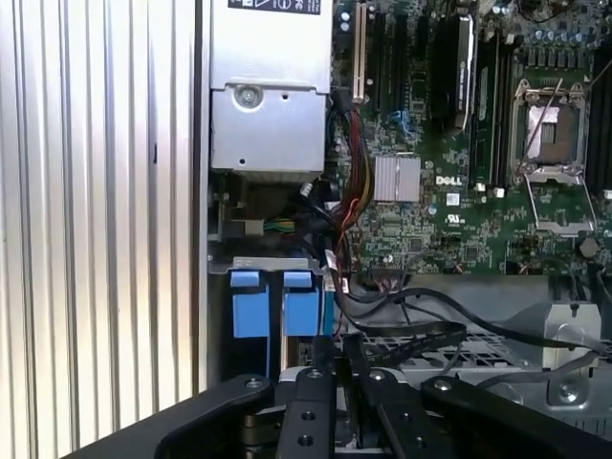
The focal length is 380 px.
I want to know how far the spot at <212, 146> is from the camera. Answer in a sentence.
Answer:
It's roughly 206 mm from the lens.
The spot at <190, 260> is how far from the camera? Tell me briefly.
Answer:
Looks like 366 mm.
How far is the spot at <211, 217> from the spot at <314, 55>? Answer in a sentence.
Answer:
I get 110 mm.
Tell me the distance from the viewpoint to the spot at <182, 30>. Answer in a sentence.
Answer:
The camera is 355 mm from the spot at <182, 30>.
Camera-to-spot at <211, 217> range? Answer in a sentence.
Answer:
I'd say 230 mm.
